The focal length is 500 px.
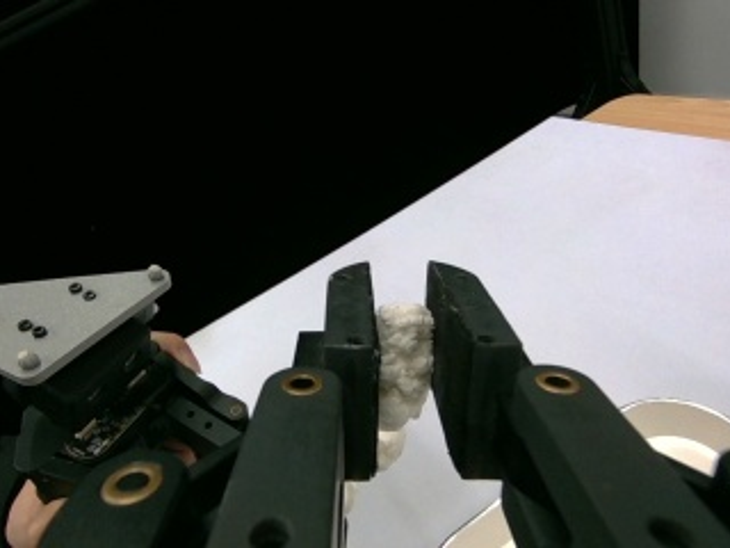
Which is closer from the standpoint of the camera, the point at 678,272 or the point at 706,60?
the point at 678,272

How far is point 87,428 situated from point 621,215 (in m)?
0.368

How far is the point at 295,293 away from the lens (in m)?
0.481

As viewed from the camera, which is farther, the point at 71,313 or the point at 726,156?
the point at 726,156

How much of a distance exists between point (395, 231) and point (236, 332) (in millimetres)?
184

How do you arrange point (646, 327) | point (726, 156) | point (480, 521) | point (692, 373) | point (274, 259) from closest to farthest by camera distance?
1. point (480, 521)
2. point (692, 373)
3. point (646, 327)
4. point (726, 156)
5. point (274, 259)

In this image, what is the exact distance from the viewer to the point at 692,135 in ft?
1.377

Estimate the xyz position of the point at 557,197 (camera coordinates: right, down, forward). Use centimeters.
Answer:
(16.6, -6.6, 43.0)

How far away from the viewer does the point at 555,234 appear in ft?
1.282

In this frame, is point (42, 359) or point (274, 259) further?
point (274, 259)

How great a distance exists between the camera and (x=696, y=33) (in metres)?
1.286

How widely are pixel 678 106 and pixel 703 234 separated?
0.247 metres

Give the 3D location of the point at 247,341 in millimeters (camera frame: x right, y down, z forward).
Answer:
(-106, 61, 445)

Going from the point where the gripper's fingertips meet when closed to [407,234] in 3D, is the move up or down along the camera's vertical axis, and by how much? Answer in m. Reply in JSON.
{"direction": "up", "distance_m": 0.046}

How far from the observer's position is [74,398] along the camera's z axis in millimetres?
171

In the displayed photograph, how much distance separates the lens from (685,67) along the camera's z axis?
1331 millimetres

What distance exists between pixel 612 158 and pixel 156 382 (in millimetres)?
418

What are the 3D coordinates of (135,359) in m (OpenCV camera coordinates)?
(-0.090, 0.033, 0.191)

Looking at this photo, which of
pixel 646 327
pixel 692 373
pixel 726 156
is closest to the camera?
pixel 692 373

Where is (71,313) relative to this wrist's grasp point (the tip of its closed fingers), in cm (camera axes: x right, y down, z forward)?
(-11.2, 0.8, 6.4)

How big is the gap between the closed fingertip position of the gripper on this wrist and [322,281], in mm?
368

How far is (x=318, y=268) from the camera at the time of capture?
0.501m

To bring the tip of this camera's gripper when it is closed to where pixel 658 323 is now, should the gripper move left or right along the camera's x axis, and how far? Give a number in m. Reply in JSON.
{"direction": "right", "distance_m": 0.160}

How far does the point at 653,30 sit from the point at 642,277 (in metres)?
1.377

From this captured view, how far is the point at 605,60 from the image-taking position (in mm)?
1246

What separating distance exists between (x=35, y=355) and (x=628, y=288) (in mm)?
316

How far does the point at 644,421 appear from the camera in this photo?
23.0cm
